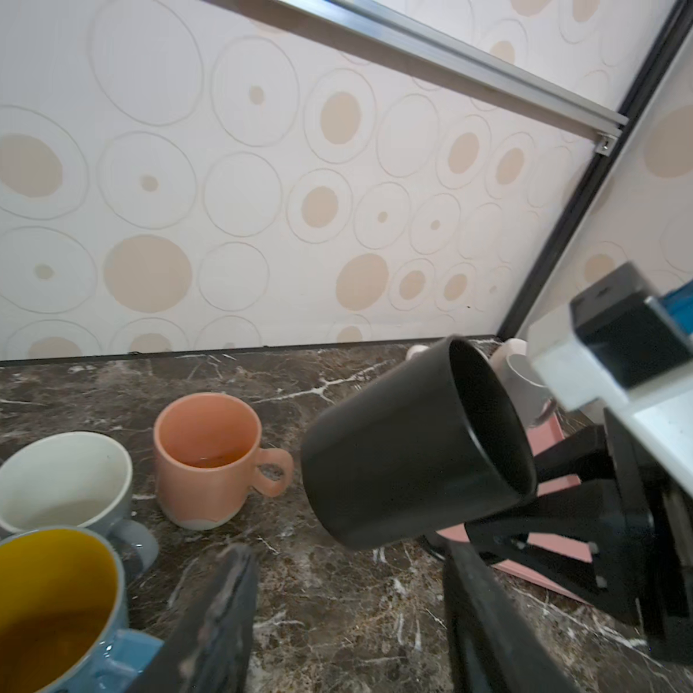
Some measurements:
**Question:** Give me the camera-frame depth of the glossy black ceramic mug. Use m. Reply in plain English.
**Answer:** The scene depth at the glossy black ceramic mug is 0.171 metres.

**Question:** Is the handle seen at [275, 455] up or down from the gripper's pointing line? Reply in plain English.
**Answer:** In the gripper frame, the vertical direction toward the handle seen at [275, 455] is down.

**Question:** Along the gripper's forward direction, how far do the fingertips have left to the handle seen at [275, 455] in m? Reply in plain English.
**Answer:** The remaining forward travel before the fingers are even with the handle seen at [275, 455] is 0.216 metres.

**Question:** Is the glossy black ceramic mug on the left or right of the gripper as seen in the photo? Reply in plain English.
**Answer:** To line up with the glossy black ceramic mug, the gripper must shift right.

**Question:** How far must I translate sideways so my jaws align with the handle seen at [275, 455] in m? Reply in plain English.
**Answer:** With respect to the gripper tips, the lateral displacement of the handle seen at [275, 455] is 0.065 metres left.

